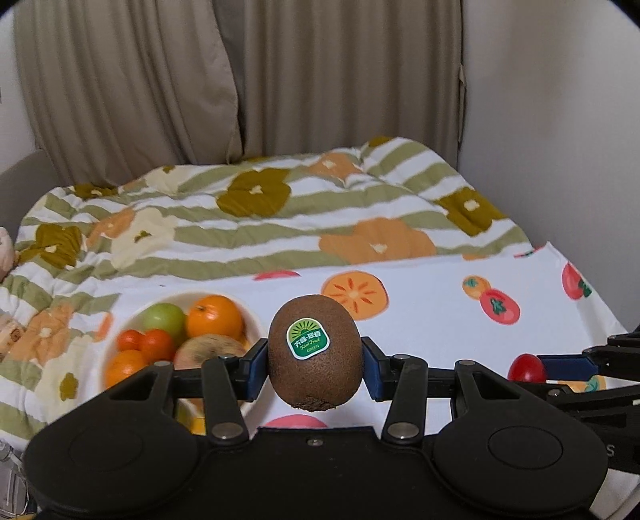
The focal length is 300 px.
If you number the objects in this photo along a horizontal line so that the apple @ 165,317 gets a smaller number than the kiwi @ 314,373, do you start counting from the right or left? -> Left
Subtracting the camera distance of the apple @ 165,317 from that of the cherry tomato @ 527,367, is the result positive or negative? -> Negative
If a tool sweeps the apple @ 165,317 rightward in the camera image, does the apple @ 165,317 get closer to the orange @ 359,291? -> Yes
If I drag the cherry tomato @ 527,367 straight toward the kiwi @ 314,373, which way does it move in the image, right or left? -> Left
To guide a person at the camera from the orange @ 359,291 to the cherry tomato @ 527,367, do I say go right or left? -> Right
